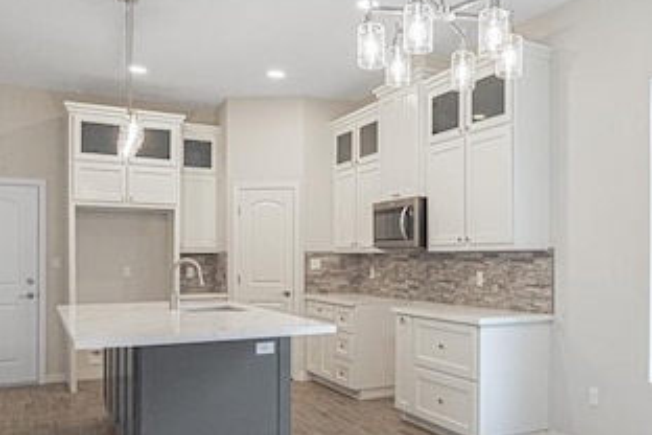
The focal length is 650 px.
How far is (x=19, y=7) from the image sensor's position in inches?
192

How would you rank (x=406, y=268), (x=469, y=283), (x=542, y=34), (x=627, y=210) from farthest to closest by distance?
(x=406, y=268) → (x=469, y=283) → (x=542, y=34) → (x=627, y=210)

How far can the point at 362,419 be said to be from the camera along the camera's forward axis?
5.00 meters

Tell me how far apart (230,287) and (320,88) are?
2.22 metres

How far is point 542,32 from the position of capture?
4347 mm

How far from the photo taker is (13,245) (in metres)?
6.94

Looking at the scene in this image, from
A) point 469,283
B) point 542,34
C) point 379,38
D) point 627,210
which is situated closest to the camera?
point 379,38

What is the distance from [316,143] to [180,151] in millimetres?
1376

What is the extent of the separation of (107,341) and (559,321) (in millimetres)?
2675

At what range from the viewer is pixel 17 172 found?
22.9 feet

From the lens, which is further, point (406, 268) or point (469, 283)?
point (406, 268)

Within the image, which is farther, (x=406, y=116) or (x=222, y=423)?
(x=406, y=116)

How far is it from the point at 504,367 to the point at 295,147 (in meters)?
3.72

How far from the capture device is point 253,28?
200 inches

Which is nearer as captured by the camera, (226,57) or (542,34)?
(542,34)

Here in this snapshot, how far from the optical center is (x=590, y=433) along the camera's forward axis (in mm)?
3750

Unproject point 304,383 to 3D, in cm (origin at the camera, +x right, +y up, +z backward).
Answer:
(-19, -167, -652)

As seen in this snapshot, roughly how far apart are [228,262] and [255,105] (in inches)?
65.4

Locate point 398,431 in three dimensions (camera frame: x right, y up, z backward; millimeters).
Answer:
(529, -1554, -4599)

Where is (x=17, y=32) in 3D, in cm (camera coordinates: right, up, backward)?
(-224, 136, -541)

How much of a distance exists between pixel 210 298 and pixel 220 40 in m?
2.71

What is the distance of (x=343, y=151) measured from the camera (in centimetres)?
670

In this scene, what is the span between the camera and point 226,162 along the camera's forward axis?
7.14 metres
